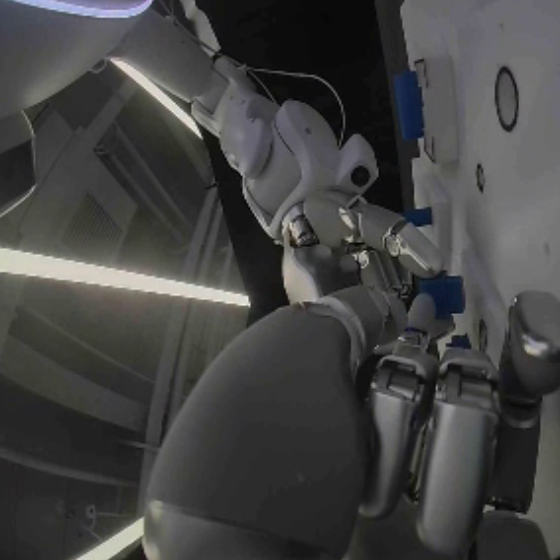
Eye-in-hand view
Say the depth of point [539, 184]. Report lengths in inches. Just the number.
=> 2.4
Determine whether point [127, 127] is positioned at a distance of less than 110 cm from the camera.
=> No.
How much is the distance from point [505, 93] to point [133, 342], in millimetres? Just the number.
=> 2976
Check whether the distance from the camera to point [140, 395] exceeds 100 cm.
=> Yes.
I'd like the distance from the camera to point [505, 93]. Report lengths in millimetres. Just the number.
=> 72
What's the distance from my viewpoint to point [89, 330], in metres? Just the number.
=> 2.158
